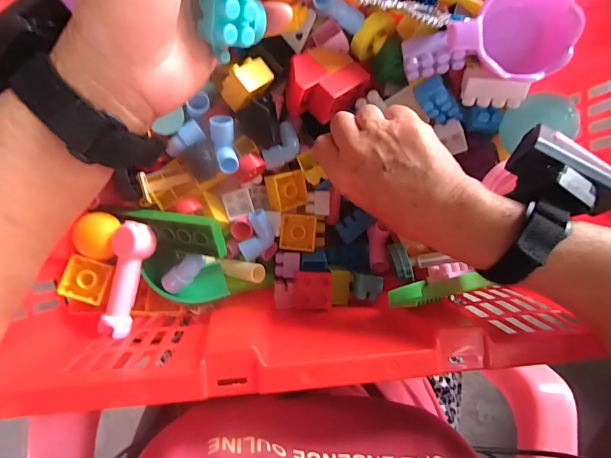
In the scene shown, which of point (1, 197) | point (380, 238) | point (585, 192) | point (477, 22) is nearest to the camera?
point (1, 197)

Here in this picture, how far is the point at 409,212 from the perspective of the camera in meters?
0.27

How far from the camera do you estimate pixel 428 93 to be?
0.32 m

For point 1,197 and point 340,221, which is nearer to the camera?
point 1,197

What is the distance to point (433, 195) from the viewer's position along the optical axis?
25.6 centimetres

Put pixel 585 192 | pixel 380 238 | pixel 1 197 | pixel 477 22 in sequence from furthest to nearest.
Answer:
pixel 380 238
pixel 477 22
pixel 585 192
pixel 1 197

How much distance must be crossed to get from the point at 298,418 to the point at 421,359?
110 millimetres

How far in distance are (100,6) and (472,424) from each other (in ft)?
3.62

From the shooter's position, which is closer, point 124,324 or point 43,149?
point 43,149

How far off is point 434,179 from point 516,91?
0.12 m

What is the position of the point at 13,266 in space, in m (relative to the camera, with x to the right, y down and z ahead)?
(-0.148, 0.019, 0.195)

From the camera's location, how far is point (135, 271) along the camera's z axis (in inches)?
11.94

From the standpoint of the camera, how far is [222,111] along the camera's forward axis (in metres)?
0.33

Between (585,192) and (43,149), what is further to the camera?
(585,192)

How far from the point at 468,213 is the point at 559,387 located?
0.961ft

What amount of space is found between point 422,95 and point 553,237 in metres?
0.16

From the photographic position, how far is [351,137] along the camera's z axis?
0.28m

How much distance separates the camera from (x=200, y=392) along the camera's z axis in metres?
0.24

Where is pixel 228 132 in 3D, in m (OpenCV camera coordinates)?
(-0.062, -0.078, 0.310)

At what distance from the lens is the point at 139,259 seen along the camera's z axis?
0.30m

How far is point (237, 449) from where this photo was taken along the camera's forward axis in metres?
0.26

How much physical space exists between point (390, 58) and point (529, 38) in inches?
4.12

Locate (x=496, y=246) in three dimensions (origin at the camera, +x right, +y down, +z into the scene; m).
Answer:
(0.121, 0.011, 0.244)
